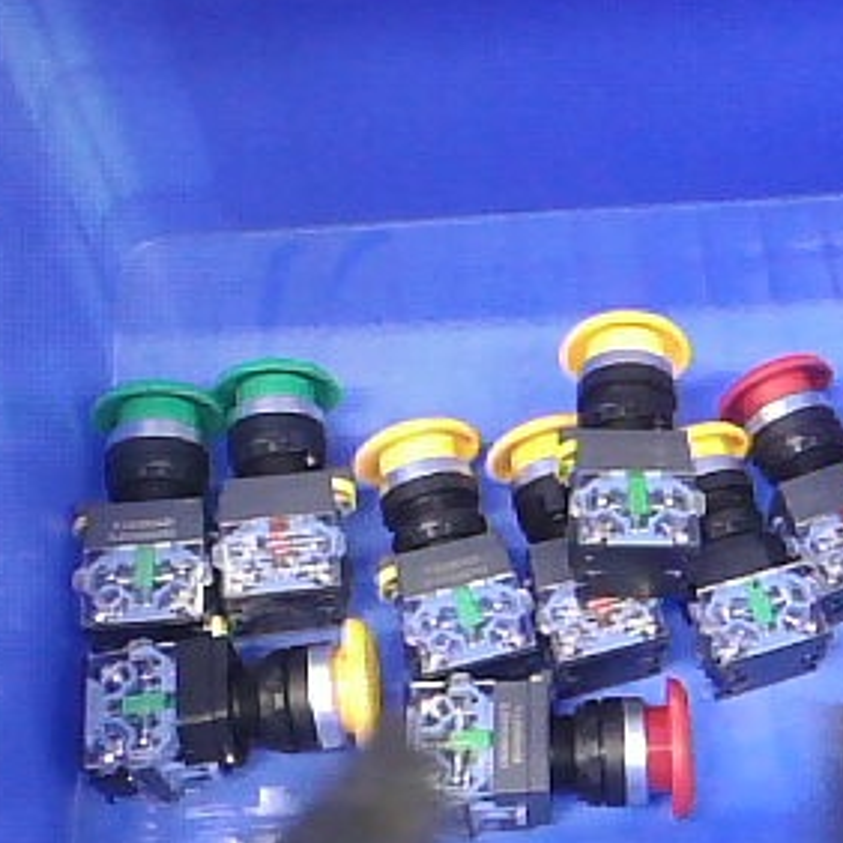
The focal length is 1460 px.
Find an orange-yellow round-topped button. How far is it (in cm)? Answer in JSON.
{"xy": [620, 330], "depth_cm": 42.4}
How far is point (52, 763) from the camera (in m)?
0.384
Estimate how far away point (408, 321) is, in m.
0.490
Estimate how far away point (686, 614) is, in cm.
42.5
